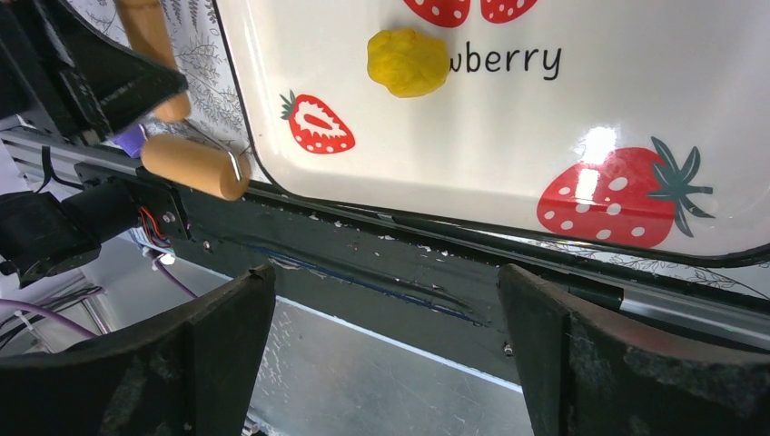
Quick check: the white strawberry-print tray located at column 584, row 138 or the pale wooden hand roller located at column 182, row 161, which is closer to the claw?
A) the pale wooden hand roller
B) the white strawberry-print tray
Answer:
B
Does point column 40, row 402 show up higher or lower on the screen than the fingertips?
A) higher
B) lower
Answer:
B
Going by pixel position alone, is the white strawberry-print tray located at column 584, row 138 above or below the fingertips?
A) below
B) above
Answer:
B
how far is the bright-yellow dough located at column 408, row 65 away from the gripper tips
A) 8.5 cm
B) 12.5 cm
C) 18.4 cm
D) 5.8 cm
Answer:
B
